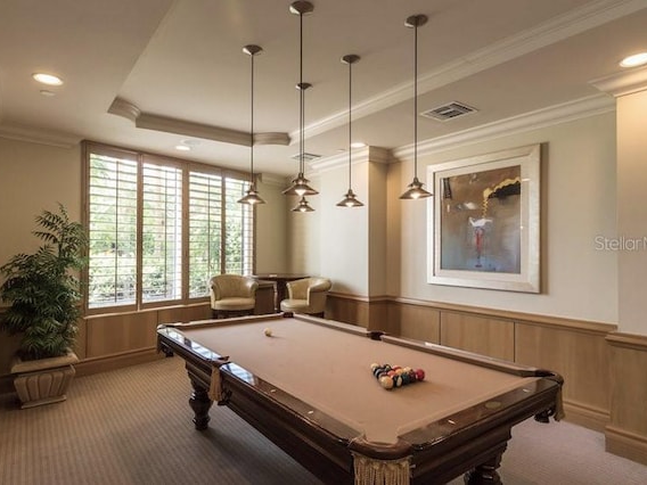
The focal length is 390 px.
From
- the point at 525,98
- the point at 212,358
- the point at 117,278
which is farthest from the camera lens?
the point at 117,278

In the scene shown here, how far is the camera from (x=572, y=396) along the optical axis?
351cm

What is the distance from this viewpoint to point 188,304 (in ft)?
18.0

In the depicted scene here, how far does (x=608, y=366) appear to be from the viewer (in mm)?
3161

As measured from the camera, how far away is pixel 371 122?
4005 millimetres

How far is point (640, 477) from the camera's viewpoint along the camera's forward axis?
2645 mm

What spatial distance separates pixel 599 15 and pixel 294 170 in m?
4.59

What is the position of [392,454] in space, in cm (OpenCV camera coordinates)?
(21, 65, 119)

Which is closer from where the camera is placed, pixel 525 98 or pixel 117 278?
pixel 525 98

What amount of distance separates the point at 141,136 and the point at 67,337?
2.30 meters

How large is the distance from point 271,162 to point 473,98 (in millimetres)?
3204

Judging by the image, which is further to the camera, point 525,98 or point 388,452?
point 525,98

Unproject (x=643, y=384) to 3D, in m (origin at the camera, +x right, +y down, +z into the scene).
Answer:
(2.30, 1.02, 2.85)

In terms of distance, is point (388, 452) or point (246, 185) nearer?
point (388, 452)

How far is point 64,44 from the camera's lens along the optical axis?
7.79ft

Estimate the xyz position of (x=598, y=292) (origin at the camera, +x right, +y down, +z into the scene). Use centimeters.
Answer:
(236, 43, 339)

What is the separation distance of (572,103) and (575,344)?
2.13 metres

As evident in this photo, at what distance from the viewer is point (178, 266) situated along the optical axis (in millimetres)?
5434

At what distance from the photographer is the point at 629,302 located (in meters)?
2.92

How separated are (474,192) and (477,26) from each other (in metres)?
2.10

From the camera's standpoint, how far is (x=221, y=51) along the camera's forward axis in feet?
9.15

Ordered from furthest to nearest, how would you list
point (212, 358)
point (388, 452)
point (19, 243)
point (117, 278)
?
point (117, 278), point (19, 243), point (212, 358), point (388, 452)

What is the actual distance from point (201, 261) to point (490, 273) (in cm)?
389
